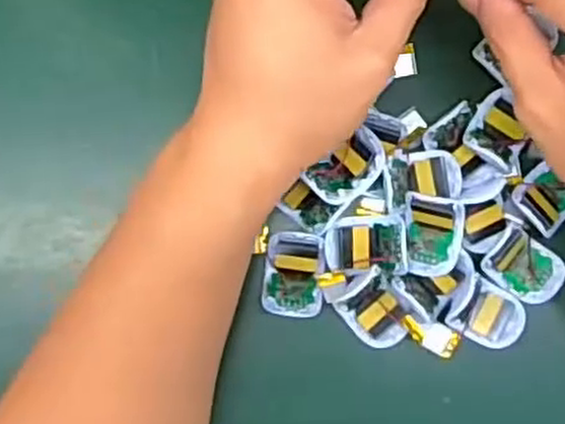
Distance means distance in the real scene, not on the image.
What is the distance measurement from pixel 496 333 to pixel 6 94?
28.0cm

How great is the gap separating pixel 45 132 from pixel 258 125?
0.496ft

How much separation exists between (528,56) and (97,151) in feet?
0.73

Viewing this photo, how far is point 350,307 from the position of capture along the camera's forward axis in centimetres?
39.1

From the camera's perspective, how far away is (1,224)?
1.304 feet

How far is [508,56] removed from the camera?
32.1cm

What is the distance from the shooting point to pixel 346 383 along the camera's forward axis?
41.2 centimetres

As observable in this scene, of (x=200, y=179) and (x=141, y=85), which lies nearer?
(x=200, y=179)

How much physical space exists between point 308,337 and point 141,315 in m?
0.12

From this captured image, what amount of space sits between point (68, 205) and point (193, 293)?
0.12 metres

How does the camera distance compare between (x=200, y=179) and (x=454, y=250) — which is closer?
(x=200, y=179)

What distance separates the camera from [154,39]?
1.346 feet

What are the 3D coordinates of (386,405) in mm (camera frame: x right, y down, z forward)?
(56, 103, 411)

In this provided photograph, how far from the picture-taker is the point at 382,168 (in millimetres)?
380

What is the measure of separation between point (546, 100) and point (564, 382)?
6.58 inches

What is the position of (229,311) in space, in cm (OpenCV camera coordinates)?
(-2.4, 4.5, 34.9)

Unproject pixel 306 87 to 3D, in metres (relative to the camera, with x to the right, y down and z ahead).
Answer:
(0.009, -0.048, 0.299)

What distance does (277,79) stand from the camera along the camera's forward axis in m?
0.29

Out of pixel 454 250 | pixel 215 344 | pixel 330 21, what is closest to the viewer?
pixel 330 21

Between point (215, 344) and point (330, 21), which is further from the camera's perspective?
point (215, 344)

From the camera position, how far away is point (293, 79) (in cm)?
29.6

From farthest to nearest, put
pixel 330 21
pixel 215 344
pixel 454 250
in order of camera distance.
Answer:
pixel 454 250, pixel 215 344, pixel 330 21

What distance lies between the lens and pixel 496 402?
0.41m
